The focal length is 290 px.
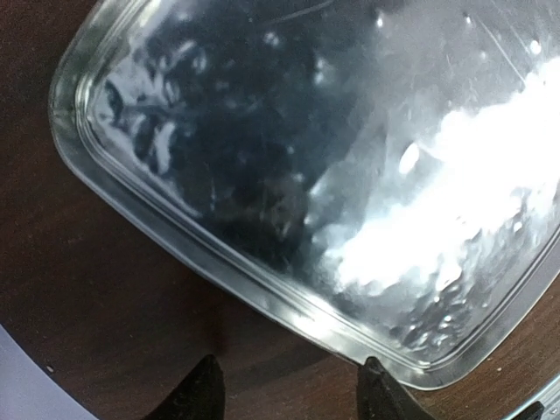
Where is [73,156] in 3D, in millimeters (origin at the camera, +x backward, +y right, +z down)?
(-67, -61, -18)

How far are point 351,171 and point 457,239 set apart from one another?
1.91 inches

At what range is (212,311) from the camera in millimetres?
92

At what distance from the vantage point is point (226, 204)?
80 millimetres

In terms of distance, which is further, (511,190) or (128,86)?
(511,190)

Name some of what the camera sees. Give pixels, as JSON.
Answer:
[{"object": "clear lid", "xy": [350, 175]}]

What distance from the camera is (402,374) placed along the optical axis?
107 millimetres

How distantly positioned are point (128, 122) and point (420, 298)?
0.111 m

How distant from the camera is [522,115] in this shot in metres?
0.082

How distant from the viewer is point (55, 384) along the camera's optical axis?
0.098 metres

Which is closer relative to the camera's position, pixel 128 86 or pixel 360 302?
pixel 128 86

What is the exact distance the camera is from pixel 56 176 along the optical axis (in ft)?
0.236

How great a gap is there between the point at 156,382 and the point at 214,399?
1.44 inches

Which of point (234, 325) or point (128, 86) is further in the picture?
point (234, 325)

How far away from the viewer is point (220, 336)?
0.313 feet

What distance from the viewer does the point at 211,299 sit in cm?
9.0

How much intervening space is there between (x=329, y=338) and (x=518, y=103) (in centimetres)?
11.1

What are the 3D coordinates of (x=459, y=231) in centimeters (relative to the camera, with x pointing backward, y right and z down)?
(-9.2, 6.0, 0.4)
